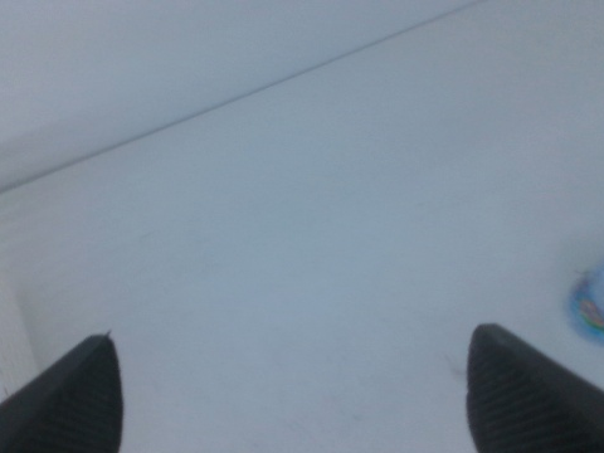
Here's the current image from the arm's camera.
Question: What distance separates pixel [128, 370] from the camera? No need to be exact. Don't use digits.
Answer: Fifty centimetres

Question: Give me the depth of pixel [335, 110]. No need to be exact. Don't use digits.
Answer: Sixty-six centimetres

Question: What's the distance from my viewpoint to pixel [400, 186]? No need to be exact. Don't use digits.
Answer: Sixty centimetres

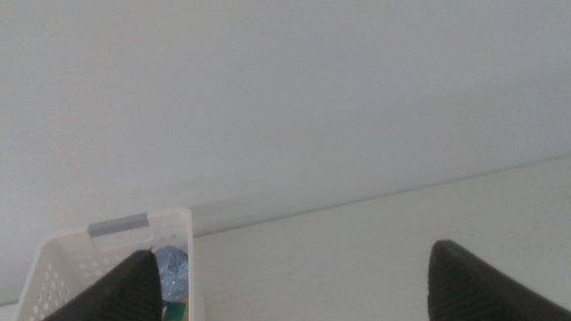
Question: What distance separates the dustbin located at [80, 265] from the camera? No need to be exact. Don't use digits.
Answer: Fifty-six centimetres

Question: Give me the depth of pixel [420, 253]. No need to be exact. Don't use digits.
Answer: Sixty-five centimetres

Question: What's the distance from my viewpoint to pixel [291, 297]? No need to be exact. Don't use digits.
Answer: Sixty-one centimetres

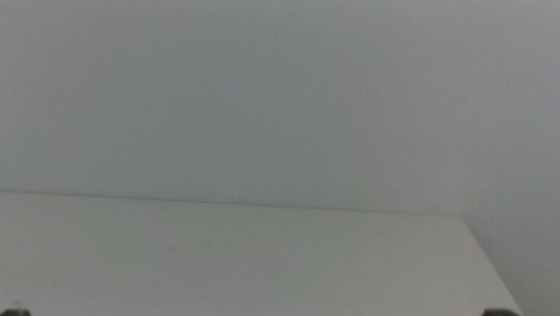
Question: What distance separates pixel [505, 87] from the camera? No need to be exact. Don't use digits.
Answer: Sixty-four centimetres

Question: Give me the depth of pixel [198, 17]. No need to be exact. Don't use digits.
Answer: Sixty-one centimetres

Question: What's the distance from my viewpoint to pixel [299, 135]? No need to be exact. Don't use digits.
Answer: Sixty-five centimetres

